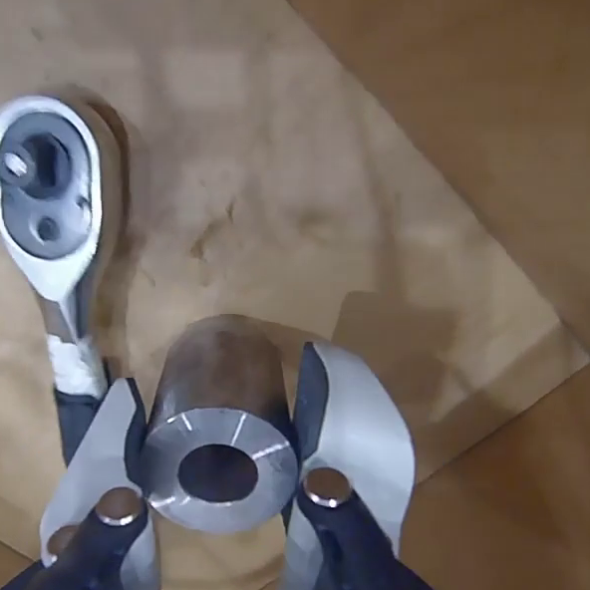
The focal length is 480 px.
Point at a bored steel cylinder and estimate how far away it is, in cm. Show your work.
Pixel: (222, 465)
Edge pixels: (145, 438), (288, 412)
Size in the image = √((288 − 145)² + (438 − 412)²) = 145 px
Real size ≈ 3.3 cm
Depth = focal length × real size ÷ size in the image = 480 × 3.3 ÷ 145 = 10.9 cm
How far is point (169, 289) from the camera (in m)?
0.152
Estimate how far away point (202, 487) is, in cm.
11.1
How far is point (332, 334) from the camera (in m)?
0.157
